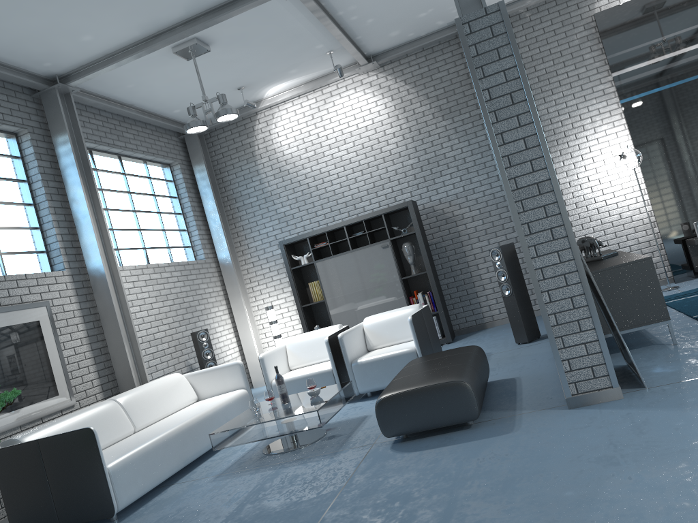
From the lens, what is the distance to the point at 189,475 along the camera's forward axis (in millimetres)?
4695

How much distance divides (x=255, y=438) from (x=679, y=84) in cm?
646

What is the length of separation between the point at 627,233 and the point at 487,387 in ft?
13.0

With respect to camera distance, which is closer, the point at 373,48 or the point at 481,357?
the point at 481,357

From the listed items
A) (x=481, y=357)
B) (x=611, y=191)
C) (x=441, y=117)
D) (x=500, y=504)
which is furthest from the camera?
(x=441, y=117)

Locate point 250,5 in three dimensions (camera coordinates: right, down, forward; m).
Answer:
(-0.93, -2.42, 5.72)

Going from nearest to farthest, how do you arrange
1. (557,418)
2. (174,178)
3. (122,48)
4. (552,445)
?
(552,445) < (557,418) < (122,48) < (174,178)

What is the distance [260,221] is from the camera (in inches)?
356

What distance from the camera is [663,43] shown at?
7.33 m

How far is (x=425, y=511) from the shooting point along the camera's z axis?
9.05 feet

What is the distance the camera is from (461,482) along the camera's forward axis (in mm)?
2990

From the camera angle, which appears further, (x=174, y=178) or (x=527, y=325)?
(x=174, y=178)

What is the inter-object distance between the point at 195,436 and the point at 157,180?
460 centimetres

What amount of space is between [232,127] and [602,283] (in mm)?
6226

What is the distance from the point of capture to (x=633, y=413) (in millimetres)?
3272

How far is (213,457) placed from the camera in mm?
5082

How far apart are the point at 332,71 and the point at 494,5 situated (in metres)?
4.94

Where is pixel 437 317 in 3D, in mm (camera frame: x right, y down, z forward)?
(1200, 749, 8151)

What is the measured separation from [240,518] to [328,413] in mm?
1207

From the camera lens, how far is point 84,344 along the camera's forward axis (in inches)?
237

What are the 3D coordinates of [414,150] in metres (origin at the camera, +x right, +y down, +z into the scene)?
(0.90, -1.54, 8.37)

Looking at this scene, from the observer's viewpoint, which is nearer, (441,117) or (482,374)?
(482,374)

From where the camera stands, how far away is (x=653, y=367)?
4054 mm
